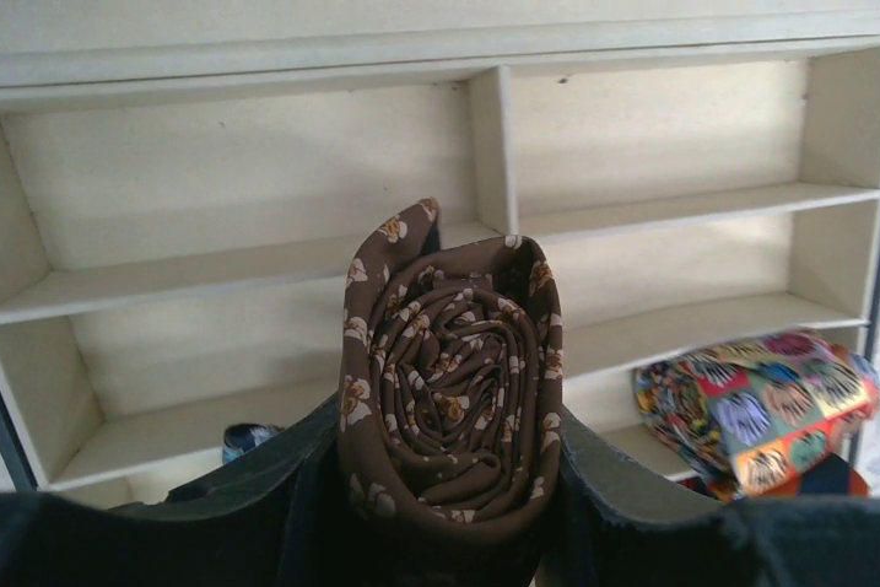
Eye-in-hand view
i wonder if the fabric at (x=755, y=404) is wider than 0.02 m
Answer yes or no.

Yes.

